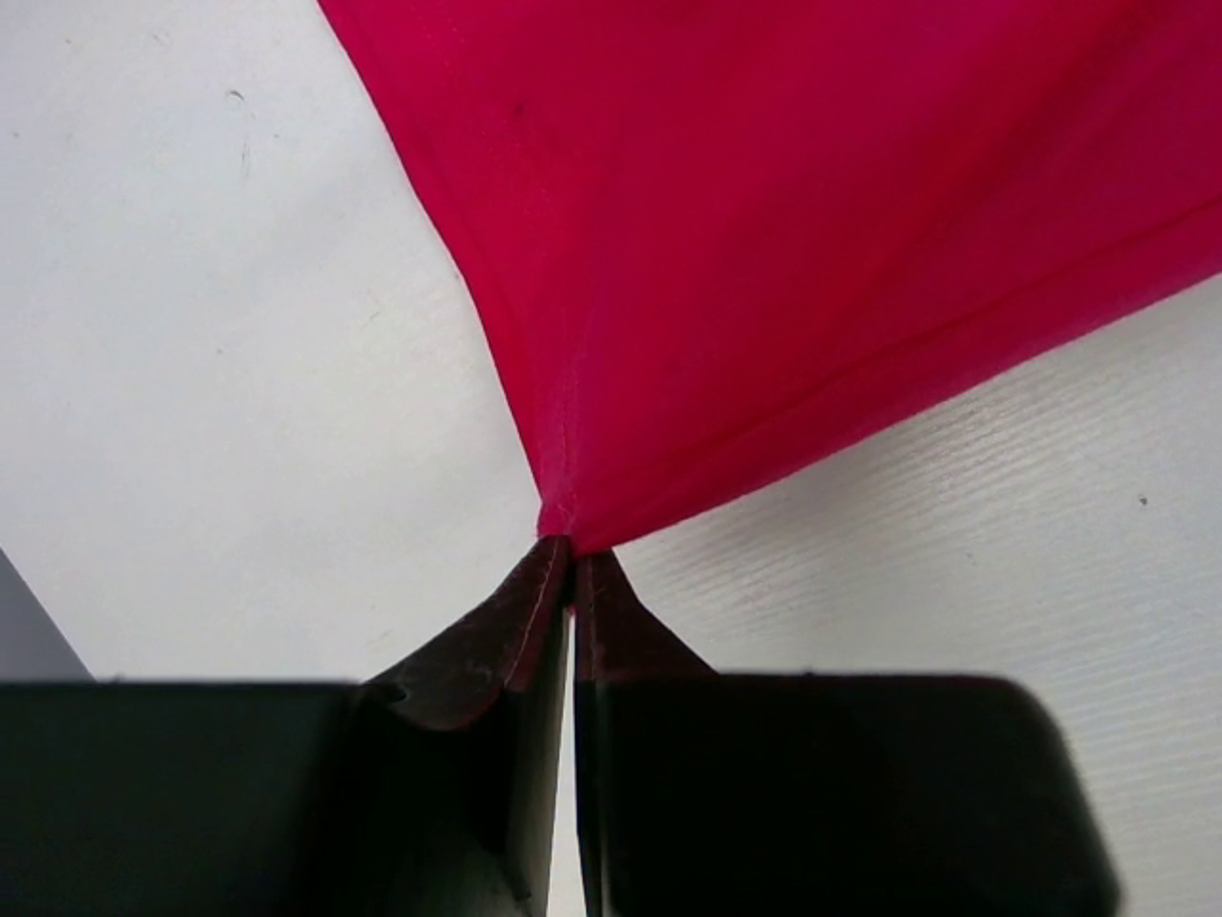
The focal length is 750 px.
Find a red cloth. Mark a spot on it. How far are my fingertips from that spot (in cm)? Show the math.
Where the fingertips would meet: at (575, 555), depth: about 14.9 cm
Red cloth: at (749, 230), depth: about 17.4 cm
Forward = object depth - fingertip depth = 17.4 - 14.9 = 2.5 cm
Right of the fingertips: about 4.0 cm
Down from the fingertips: about -7.3 cm
Total distance = sqrt(forward^2 + right^2 + down^2) = sqrt(2.5^2 + 4.0^2 + (-7.3)^2) = 8.7 cm
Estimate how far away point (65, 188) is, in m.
0.225
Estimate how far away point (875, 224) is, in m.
0.168
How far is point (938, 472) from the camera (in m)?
0.181
